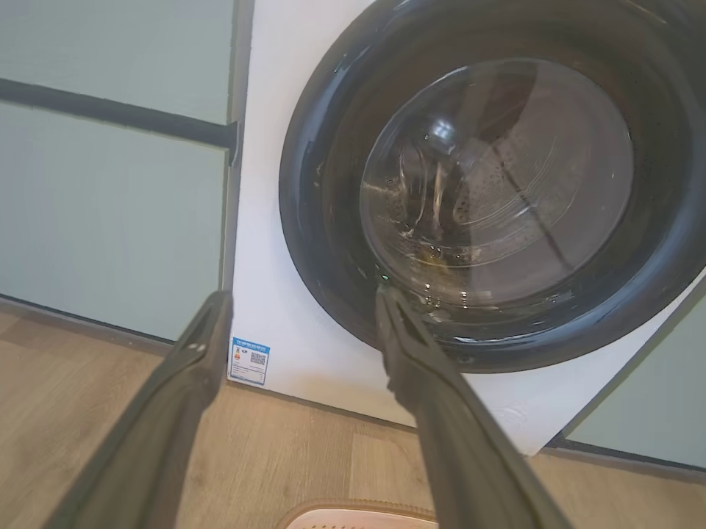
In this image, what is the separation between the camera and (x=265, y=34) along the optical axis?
0.349m

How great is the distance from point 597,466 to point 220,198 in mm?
879

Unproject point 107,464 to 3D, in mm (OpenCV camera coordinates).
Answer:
(-42, 35, 57)

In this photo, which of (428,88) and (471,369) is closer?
(428,88)

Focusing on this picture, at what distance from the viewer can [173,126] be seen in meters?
0.413

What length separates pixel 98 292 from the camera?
578 mm

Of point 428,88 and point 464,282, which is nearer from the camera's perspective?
point 428,88

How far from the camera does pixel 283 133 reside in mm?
404

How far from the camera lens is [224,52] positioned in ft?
1.190

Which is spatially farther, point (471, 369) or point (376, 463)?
point (376, 463)

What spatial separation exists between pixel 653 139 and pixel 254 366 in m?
0.621

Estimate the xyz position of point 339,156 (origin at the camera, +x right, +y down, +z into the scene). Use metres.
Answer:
(-0.016, -0.122, 0.405)

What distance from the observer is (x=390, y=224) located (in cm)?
48.2

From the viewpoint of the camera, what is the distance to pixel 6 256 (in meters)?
0.551

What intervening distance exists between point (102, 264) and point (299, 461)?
0.462 m

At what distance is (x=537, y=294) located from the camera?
19.09 inches

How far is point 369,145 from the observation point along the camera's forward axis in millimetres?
409

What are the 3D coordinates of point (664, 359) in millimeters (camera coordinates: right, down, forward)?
(463, 142, 571)

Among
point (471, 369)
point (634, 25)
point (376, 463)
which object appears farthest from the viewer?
point (376, 463)

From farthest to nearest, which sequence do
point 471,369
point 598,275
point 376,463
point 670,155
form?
point 376,463, point 471,369, point 598,275, point 670,155

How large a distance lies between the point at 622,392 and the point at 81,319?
1013mm

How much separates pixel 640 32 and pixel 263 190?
1.325ft

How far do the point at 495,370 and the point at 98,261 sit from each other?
2.056 ft
